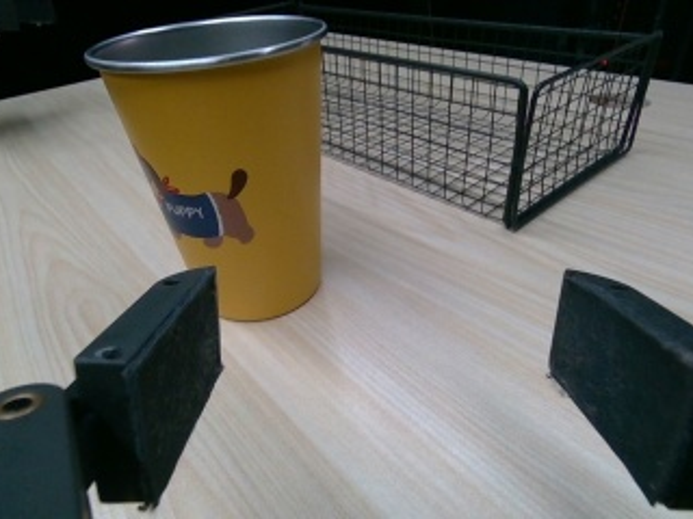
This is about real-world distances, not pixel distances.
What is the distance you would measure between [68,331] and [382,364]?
14.3 centimetres

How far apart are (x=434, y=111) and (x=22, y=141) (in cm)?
38.3

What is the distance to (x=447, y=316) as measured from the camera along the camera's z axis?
0.204 metres

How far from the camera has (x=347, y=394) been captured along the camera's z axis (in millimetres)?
173

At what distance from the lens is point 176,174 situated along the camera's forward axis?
16.3 centimetres

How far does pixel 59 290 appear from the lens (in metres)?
0.237

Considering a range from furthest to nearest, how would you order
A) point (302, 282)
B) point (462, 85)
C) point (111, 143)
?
point (462, 85) > point (111, 143) > point (302, 282)

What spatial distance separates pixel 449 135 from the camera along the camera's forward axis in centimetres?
36.4

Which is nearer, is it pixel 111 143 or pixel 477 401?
pixel 477 401

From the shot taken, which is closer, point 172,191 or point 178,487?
point 178,487

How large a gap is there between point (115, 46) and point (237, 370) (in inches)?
5.35

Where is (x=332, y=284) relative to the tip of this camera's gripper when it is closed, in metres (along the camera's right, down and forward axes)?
(-0.014, 0.006, 0.115)

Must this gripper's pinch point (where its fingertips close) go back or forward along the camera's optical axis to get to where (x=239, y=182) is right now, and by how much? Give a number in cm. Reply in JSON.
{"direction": "forward", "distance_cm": 5.2}

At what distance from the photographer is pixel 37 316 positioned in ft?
0.724

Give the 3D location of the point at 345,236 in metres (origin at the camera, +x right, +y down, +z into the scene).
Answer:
(-0.001, -0.013, 0.262)

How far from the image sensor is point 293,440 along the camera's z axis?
15.8 cm

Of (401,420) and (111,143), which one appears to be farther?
(111,143)

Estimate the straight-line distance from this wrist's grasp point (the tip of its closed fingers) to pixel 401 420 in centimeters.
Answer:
7.1

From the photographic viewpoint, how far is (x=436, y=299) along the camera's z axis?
21.4 centimetres

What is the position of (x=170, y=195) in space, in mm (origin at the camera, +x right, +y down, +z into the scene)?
(-65, -23, 171)

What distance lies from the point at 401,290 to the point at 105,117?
0.407 meters

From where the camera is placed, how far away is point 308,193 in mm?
188

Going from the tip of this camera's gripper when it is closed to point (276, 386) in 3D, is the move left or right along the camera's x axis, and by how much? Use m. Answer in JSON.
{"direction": "left", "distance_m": 0.034}

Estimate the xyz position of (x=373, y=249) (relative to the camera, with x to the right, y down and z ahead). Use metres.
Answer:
(0.014, -0.005, 0.250)

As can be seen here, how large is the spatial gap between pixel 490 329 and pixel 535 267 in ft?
0.171

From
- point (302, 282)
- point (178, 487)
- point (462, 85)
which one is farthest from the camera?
point (462, 85)

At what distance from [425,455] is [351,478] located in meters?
0.025
